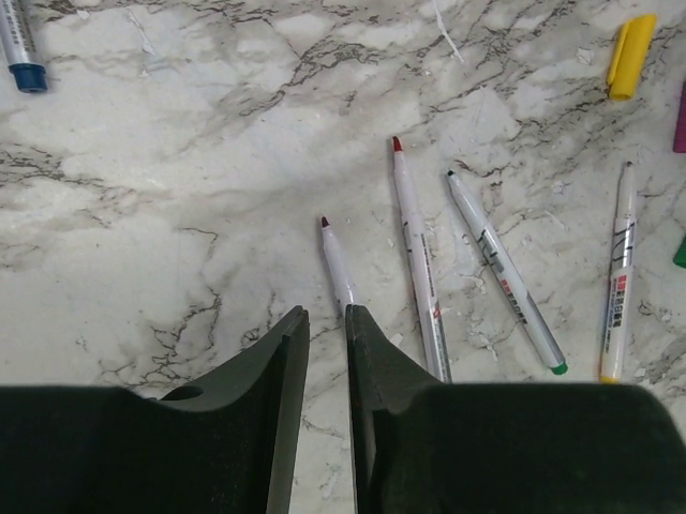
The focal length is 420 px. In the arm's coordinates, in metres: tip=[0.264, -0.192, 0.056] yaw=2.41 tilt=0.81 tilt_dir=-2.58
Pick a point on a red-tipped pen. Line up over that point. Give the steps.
Red-tipped pen: pixel (418, 268)
Going straight down, the gripper lands at: (303, 293)
Offset right in the image ≈ 0.052 m
Offset up in the image ≈ 0.011 m
Image right, in the arm's axes = (cos(yaw), sin(yaw)) = (cos(2.41), sin(2.41)) = (-0.744, 0.668)
Image up, in the arm's axes = (-sin(yaw), cos(yaw)) = (-0.668, -0.744)
Move = offset right * image right + offset up * image up = 0.052 * (-0.744, 0.668) + 0.011 * (-0.668, -0.744) = (-0.046, 0.027) m
Goal = tip + move = (0.264, -0.192) + (-0.046, 0.027) = (0.218, -0.165) m
Length of the move = sqrt((-0.046)^2 + 0.027^2) = 0.053 m
Lined up already (within 0.02 m)? 0.053 >= 0.02, so no
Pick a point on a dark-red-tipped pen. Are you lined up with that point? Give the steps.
Dark-red-tipped pen: pixel (338, 262)
Going straight down, the gripper lands at: (303, 293)
Offset right in the image ≈ 0.016 m
Offset up in the image ≈ 0.014 m
Image right, in the arm's axes = (cos(yaw), sin(yaw)) = (cos(2.41), sin(2.41)) = (-0.744, 0.668)
Image up, in the arm's axes = (-sin(yaw), cos(yaw)) = (-0.668, -0.744)
Move = offset right * image right + offset up * image up = 0.016 * (-0.744, 0.668) + 0.014 * (-0.668, -0.744) = (-0.021, 0.000) m
Goal = tip + move = (0.264, -0.192) + (-0.021, 0.000) = (0.243, -0.192) m
Length of the move = sqrt((-0.021)^2 + 0.000^2) = 0.021 m
Lined up (within 0.02 m)? 0.021 >= 0.02, so no
